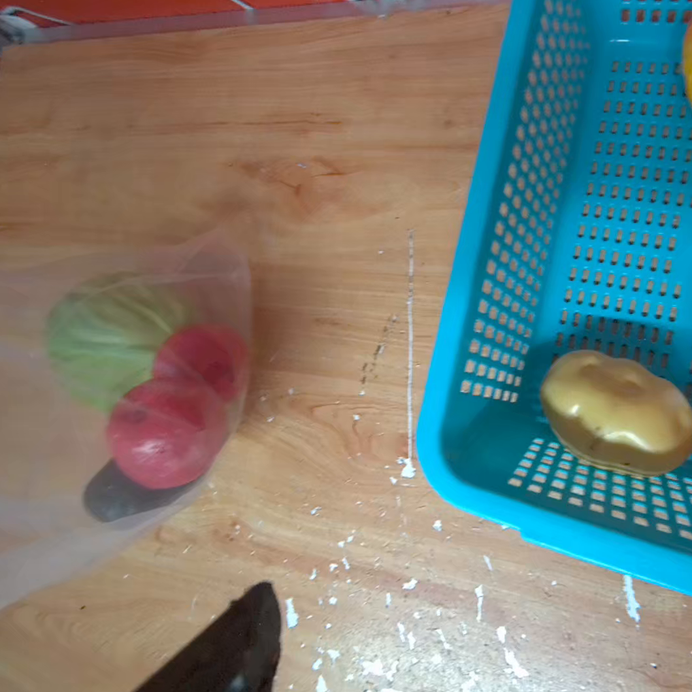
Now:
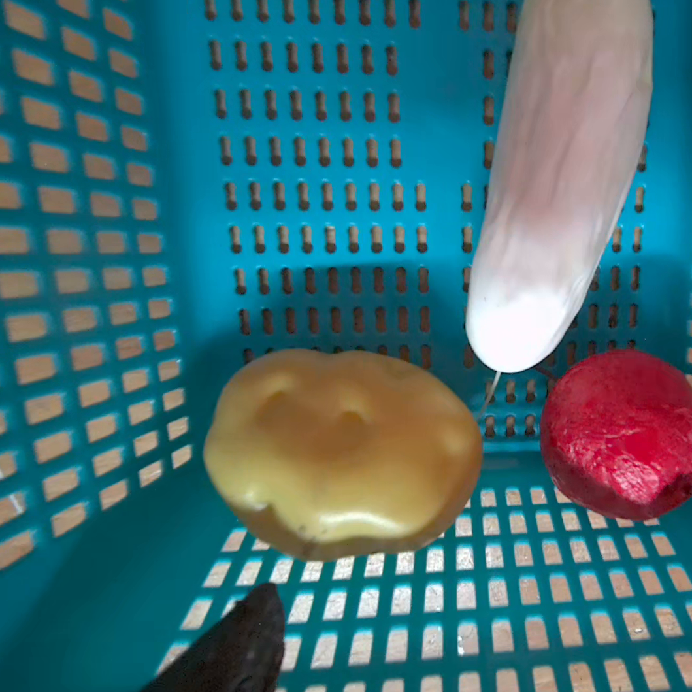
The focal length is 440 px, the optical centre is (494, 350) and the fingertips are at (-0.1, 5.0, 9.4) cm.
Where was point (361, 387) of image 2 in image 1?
[636, 372]
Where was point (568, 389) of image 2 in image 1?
out of view
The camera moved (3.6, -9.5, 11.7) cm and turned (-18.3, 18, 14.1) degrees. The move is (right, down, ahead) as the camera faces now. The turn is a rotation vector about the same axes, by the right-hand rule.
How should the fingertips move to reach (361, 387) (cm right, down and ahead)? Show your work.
Match in image 1: (636, 372)
Lens distortion: small
Corrected for the turn = (636, 372) rotated by (18.3, -18, -14.1) degrees = (480, 212)
Parallax in y = 212 - 387 = -175 px
Pixels from centre = 212 - 350 = -138 px
Depth = (focal length * move down - pixels from centre * move ahead) / parallax = (440 * (-9.5) - (-138) * 11.7) / (-175) = (-4180 - (-1614.6)) / (-175) = -2565.4 / (-175) = 14.7 cm
Right of the camera = (x - centre x) * depth / focal length = (361 - 494) * 14.7 / 440 = -4.4 cm
Down from the camera = (y - centre y) * depth / focal length = (387 - 350) * 14.7 / 440 = 1.2 cm
Offset = (right, down, depth) - fingertips = (-4.4, 1.2, 14.7) - (-0.1, 5.0, 9.4) = (-4.3, -3.8, 5.3) cm
If I closed now, would that point be between the fingertips? no
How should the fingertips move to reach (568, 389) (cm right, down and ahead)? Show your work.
Match in image 1: out of view, so can't triangulate
Estimated depth ≈ 16.0 cm
Right of the camera = (x - centre x) * depth / focal length = (568 - 494) * 16.0 / 440 = 2.7 cm
Down from the camera = (y - centre y) * depth / focal length = (389 - 350) * 16.0 / 440 = 1.4 cm
Offset = (right, down, depth) - fingertips = (2.7, 1.4, 16.0) - (-0.1, 5.0, 9.4) = (2.8, -3.6, 6.6) cm
If I closed now, would that point be between the fingertips? no
